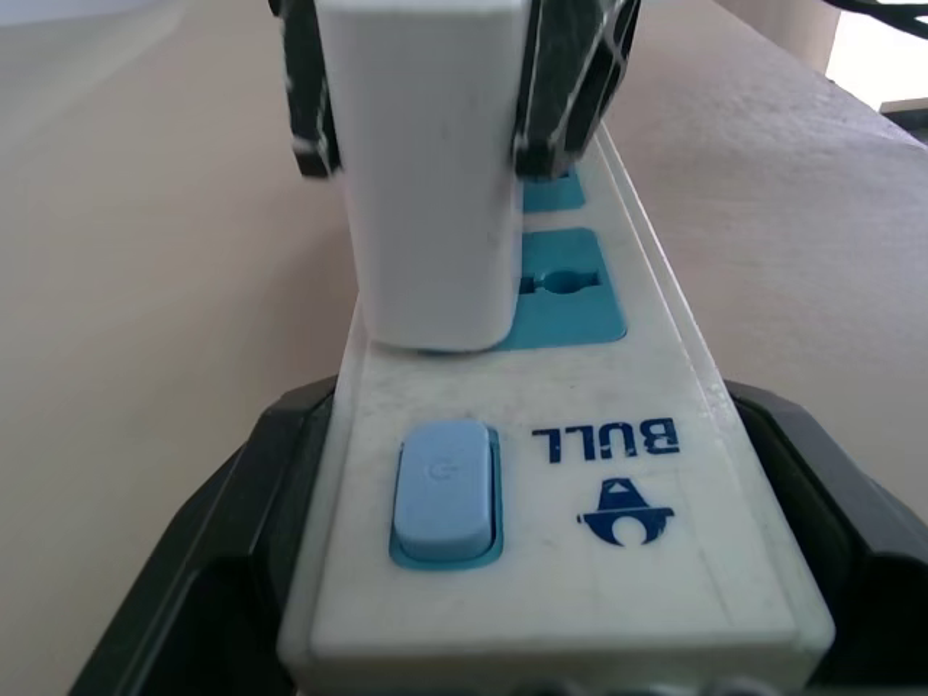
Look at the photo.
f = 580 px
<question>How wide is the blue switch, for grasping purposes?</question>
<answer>1.1 cm.</answer>
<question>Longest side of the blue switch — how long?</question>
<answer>1.7 cm.</answer>
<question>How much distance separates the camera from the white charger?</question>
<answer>6.8 cm.</answer>
